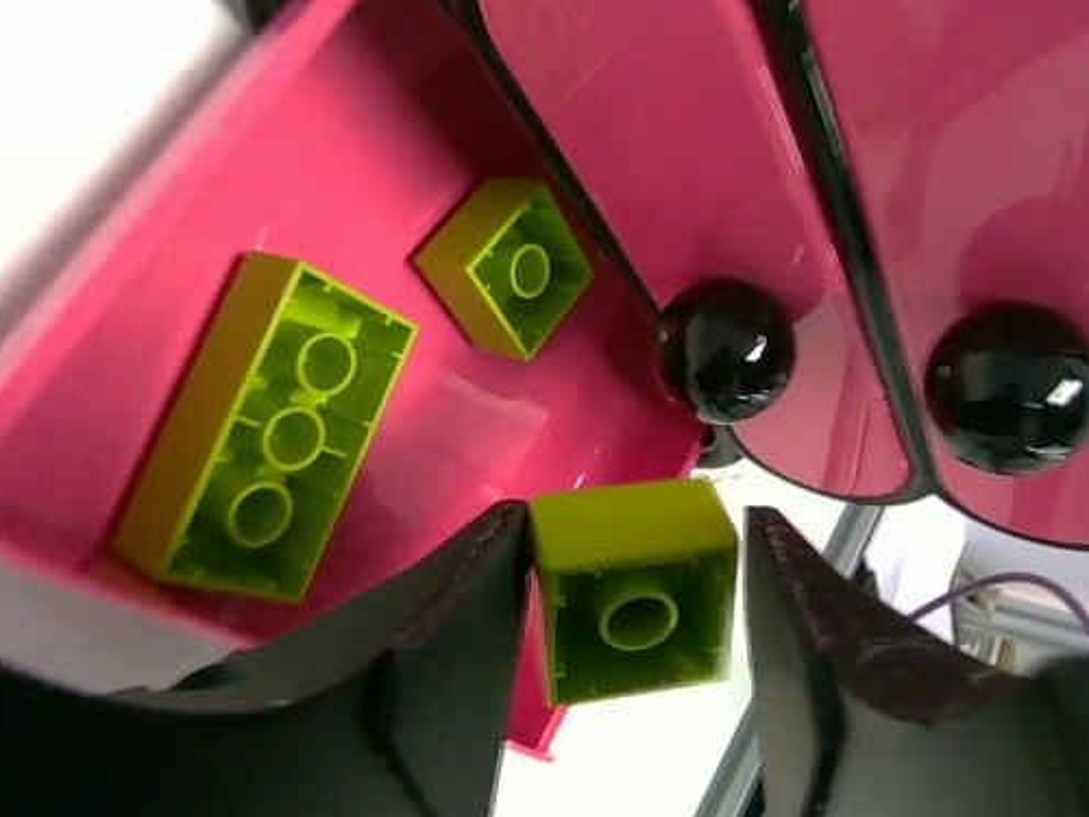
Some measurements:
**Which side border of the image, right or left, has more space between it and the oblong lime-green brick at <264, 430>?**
right

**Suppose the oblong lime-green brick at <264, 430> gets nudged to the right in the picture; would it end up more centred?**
yes

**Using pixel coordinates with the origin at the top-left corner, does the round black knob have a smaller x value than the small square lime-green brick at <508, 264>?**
no

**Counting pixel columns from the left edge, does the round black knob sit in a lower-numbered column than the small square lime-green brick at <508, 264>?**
no

